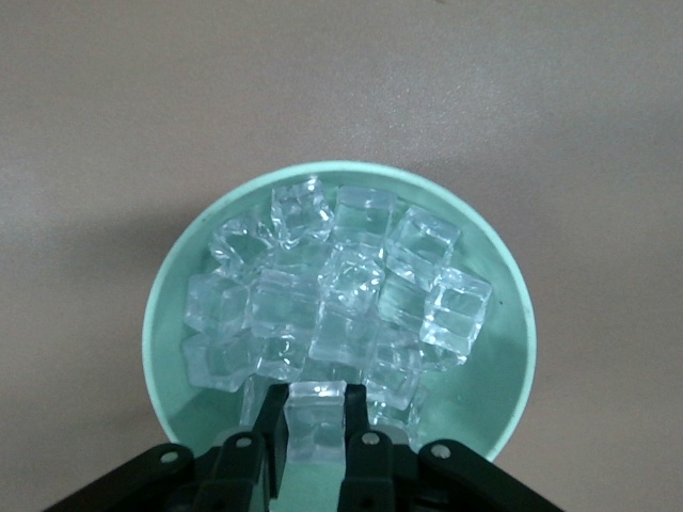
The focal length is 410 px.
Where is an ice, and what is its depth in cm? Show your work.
Pixel: (314, 408)
Endpoints: (315, 382), (315, 462)
Apparent size = 462 - 382 = 80 px
Physical size: about 2.8 cm
Depth = focal length * physical size / apparent size = 410 * 2.8 / 80 = 14.3 cm
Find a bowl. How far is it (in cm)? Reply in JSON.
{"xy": [477, 399], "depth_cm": 16.1}
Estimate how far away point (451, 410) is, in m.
0.168
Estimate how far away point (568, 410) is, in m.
0.205
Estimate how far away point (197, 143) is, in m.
0.180
